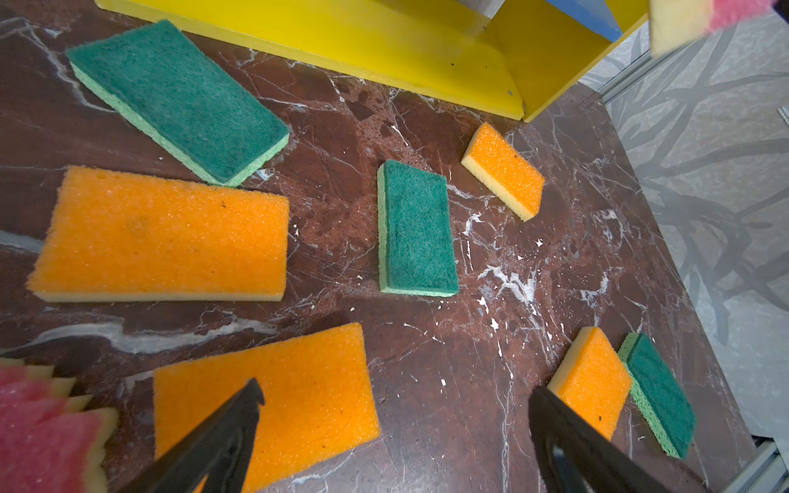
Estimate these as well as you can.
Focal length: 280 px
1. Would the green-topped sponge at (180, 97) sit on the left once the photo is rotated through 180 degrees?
no
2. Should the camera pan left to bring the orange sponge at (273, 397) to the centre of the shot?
yes
